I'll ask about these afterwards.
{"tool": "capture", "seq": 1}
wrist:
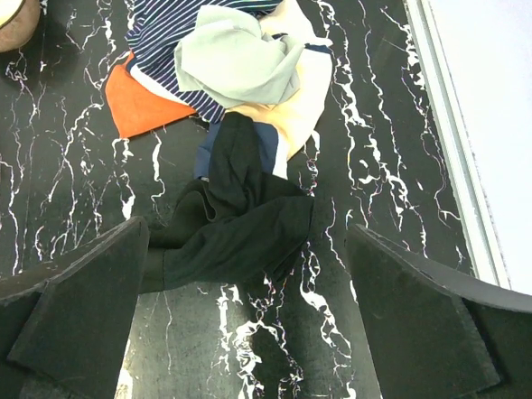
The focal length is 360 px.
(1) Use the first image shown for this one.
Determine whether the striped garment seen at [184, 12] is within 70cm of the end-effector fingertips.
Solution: Yes
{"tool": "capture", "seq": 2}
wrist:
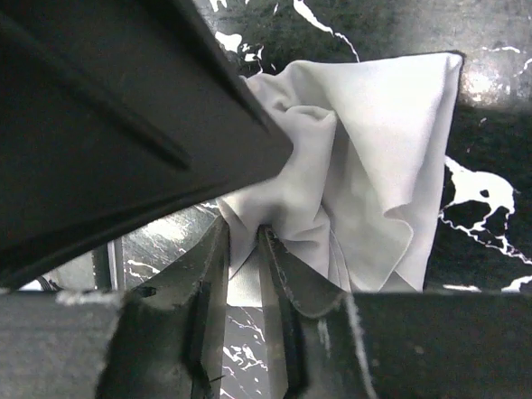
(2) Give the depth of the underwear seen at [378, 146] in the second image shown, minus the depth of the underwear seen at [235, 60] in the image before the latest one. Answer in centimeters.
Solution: -25.8cm
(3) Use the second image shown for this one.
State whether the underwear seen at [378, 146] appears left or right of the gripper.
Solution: Right
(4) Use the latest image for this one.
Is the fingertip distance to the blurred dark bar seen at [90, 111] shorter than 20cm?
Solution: Yes
